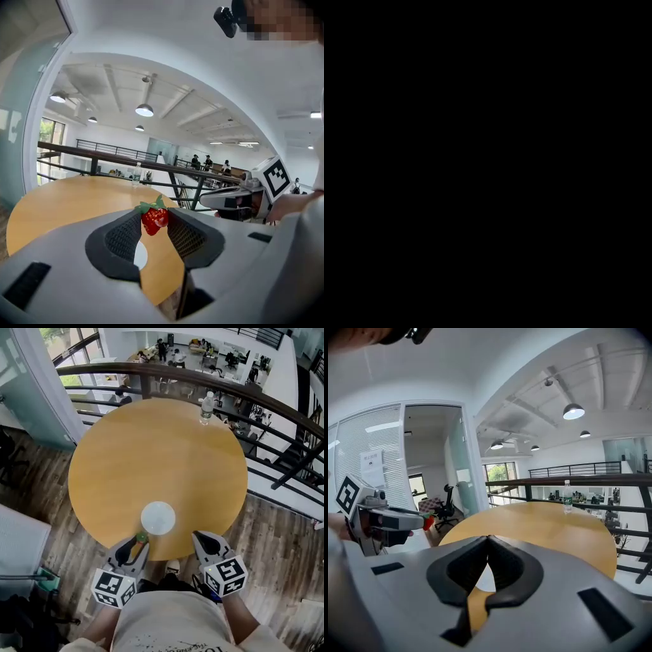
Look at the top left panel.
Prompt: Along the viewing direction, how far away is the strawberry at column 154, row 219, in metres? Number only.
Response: 0.103

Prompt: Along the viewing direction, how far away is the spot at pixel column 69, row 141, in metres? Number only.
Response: 4.109

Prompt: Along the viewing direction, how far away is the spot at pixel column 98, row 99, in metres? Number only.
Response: 3.788

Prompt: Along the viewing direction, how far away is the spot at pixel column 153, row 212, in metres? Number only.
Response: 0.106

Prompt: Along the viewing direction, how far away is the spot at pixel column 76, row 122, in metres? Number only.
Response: 3.645

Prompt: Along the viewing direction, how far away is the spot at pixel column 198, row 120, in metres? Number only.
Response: 5.087

